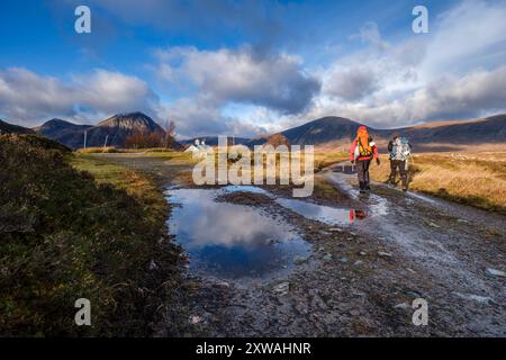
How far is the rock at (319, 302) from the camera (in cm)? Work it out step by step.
Endpoints: (313, 295), (326, 309)
Actual size ≈ 30.3 cm
Size in pixels = √((326 − 313)² + (309 − 295)²) = 19 px
Focal length ≈ 290 px
Depth = focal length × actual size / size in pixels = 290 × 30.3 / 19 = 462.5 cm
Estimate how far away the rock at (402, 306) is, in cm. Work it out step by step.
Endpoints: (394, 305), (410, 305)
Actual size ≈ 25.5 cm
Size in pixels = 410 − 394 = 16 px
Depth = focal length × actual size / size in pixels = 290 × 25.5 / 16 = 462.2 cm
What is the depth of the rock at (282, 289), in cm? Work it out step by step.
Endpoints: (273, 292), (289, 286)
Actual size ≈ 32.4 cm
Size in pixels = √((289 − 273)² + (292 − 286)²) = 17 px
Depth = focal length × actual size / size in pixels = 290 × 32.4 / 17 = 552.7 cm
